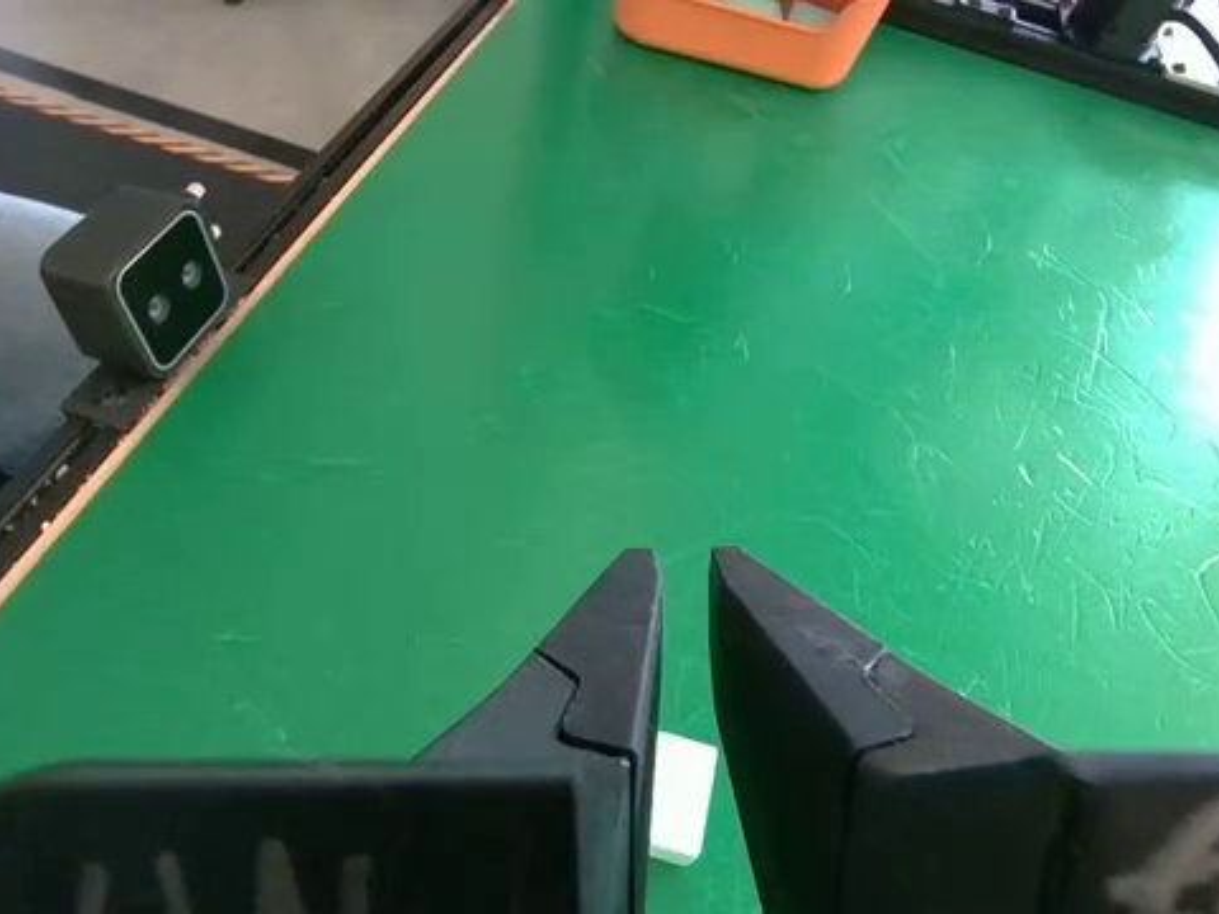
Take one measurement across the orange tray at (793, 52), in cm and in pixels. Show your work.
True span ≈ 12.0 cm
Edges: (643, 44), (864, 44)
Apparent span = 864 - 643 = 221 px
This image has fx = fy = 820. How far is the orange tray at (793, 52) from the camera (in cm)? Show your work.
Distance = focal length * true span / apparent span = 820 * 12.0 / 221 = 44.5 cm
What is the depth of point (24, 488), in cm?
25.6
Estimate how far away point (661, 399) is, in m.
0.316
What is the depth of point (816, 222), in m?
0.395
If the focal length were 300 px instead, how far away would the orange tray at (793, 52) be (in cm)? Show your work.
Distance = focal length * true span / apparent span = 300 * 12.0 / 221 = 16.3 cm
